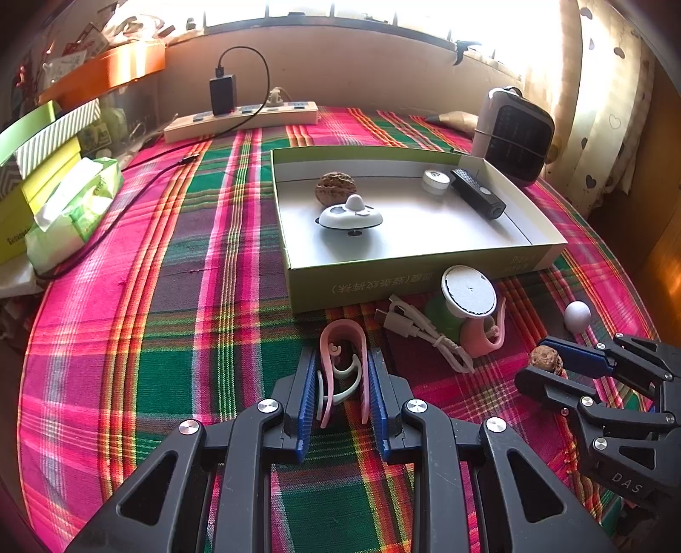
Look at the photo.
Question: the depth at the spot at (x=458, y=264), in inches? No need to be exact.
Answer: 6 in

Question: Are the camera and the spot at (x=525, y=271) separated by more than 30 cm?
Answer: No

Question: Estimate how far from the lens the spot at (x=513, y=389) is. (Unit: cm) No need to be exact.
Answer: 13 cm

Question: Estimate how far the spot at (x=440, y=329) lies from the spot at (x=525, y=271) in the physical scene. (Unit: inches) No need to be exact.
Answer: 5 in

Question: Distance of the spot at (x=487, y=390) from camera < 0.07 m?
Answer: No

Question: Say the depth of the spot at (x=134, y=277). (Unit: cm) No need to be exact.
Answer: 15 cm

